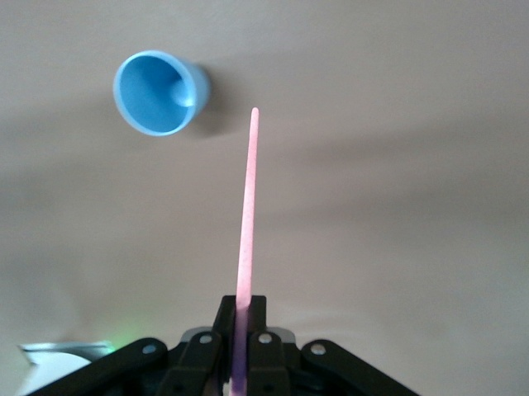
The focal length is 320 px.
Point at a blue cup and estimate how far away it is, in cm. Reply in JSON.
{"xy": [160, 90], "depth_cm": 38.8}
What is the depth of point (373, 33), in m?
0.36
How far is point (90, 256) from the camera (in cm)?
52.7
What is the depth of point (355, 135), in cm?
41.1
